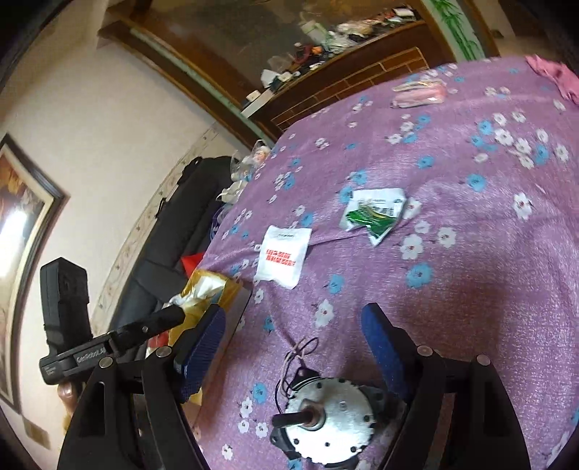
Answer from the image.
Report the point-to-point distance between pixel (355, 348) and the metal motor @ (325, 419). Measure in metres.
0.075 m
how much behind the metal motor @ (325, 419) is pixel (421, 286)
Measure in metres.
0.057 m
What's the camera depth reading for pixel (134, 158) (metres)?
1.159 m
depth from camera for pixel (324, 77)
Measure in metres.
0.804 m
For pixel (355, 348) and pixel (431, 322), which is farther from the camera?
pixel (355, 348)
